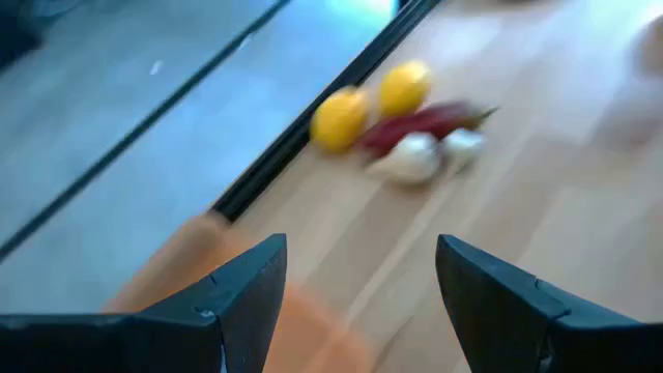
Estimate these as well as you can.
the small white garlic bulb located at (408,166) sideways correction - Right by 5.9 centimetres.
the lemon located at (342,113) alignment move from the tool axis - Left by 0.3 centimetres / up by 1.2 centimetres.
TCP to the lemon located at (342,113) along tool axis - 25.0 centimetres.
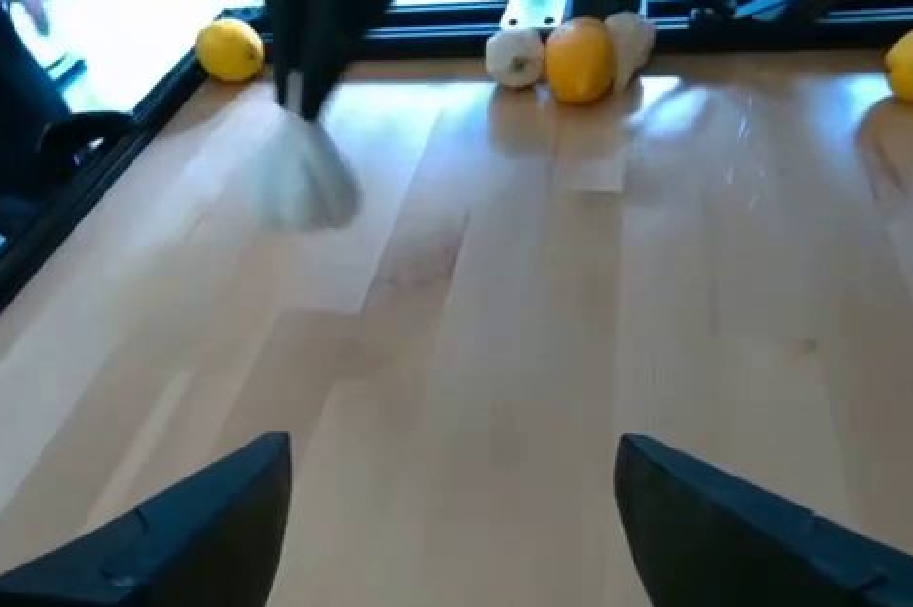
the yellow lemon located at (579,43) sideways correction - Right by 11.6 centimetres.
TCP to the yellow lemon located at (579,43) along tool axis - 40.1 centimetres.
